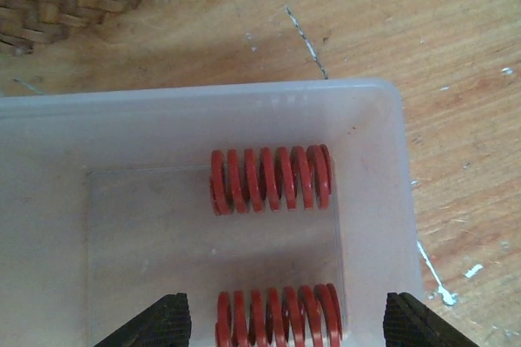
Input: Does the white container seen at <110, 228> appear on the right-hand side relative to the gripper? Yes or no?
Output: no
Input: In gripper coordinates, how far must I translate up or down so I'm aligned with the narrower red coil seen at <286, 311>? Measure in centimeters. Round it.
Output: 3 cm down
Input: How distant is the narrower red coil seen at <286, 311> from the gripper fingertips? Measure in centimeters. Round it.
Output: 5 cm
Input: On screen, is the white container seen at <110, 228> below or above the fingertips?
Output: above
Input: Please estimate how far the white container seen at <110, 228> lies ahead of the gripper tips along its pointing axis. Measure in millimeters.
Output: 71 mm
